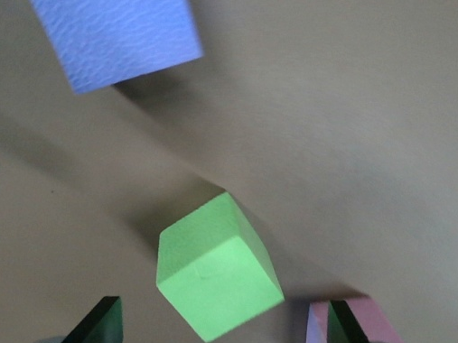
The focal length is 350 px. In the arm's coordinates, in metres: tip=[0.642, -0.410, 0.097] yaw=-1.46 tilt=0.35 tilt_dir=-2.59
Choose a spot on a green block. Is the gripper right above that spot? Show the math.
Green block: pixel (215, 273)
Spot straight below the gripper: (217, 259)
Gap right in the picture ≈ -0.001 m
Gap up in the picture ≈ -0.010 m
Picture right, in the arm's axes = (cos(yaw), sin(yaw)) = (cos(-1.46), sin(-1.46)) = (0.111, -0.994)
Picture up, in the arm's axes = (-sin(yaw), cos(yaw)) = (0.994, 0.111)
Move = gap right × picture right + gap up × picture up = -0.001 × (0.111, -0.994) + (-0.010) × (0.994, 0.111) = (-0.010, 0.000) m
Target = tip + move = (0.642, -0.410) + (-0.010, 0.000) = (0.632, -0.410) m
Distance to move = √((-0.010)² + 0.000²) = 0.010 m
Lined up (within 0.02 m)? 0.010 < 0.02, so yes
